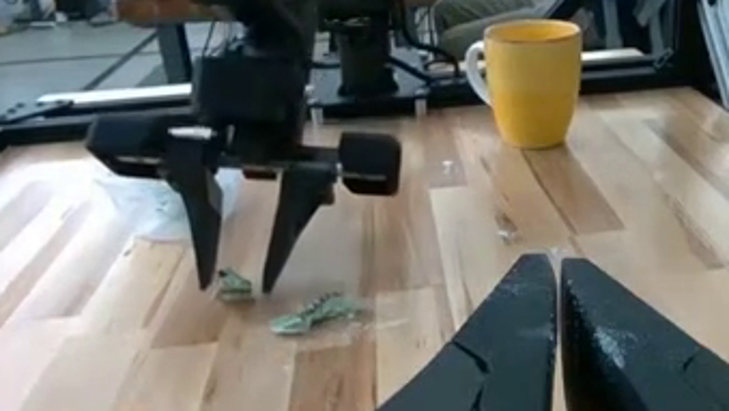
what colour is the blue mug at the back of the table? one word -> Yellow
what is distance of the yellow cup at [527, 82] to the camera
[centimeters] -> ~58.2 cm.
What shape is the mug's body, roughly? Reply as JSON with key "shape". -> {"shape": "cylindrical"}
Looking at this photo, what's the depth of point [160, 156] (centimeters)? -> ~45.4 cm.
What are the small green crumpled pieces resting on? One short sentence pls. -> They're on the wooden tabletop.
